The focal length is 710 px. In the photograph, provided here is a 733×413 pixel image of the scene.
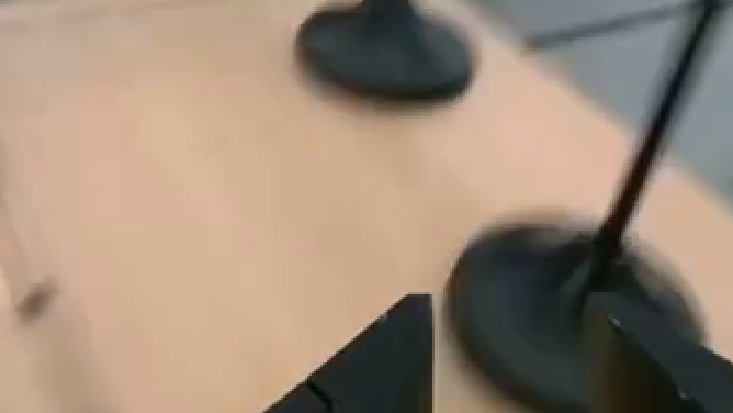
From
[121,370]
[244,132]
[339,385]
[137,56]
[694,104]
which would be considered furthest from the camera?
[694,104]

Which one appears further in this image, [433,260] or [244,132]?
[244,132]

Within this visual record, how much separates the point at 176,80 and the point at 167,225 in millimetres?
69

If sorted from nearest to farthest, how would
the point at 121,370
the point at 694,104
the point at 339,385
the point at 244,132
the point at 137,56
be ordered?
1. the point at 339,385
2. the point at 121,370
3. the point at 244,132
4. the point at 137,56
5. the point at 694,104

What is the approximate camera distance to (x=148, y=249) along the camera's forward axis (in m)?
0.187

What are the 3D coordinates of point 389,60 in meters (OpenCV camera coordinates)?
(0.009, -0.052, 0.251)

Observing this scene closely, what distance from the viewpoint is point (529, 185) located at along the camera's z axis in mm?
221

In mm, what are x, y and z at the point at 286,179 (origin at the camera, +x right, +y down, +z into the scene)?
(-23, -8, 212)

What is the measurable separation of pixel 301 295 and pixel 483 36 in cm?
16.0

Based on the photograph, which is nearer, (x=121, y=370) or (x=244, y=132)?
(x=121, y=370)

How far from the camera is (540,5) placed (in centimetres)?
263.6

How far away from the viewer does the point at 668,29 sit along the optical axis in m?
2.610

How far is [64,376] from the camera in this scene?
1.062 feet

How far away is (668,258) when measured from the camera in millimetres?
203

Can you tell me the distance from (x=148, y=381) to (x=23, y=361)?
0.201 m

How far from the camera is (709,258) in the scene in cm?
20.5

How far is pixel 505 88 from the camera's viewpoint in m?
0.263

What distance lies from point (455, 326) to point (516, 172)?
0.229 ft

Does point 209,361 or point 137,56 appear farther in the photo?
point 137,56

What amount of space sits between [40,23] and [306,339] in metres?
0.164

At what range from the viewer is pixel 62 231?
0.188 m

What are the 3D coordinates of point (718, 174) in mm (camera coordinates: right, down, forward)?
(1021, -92, 1958)

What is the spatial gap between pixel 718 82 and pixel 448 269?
8.294 ft
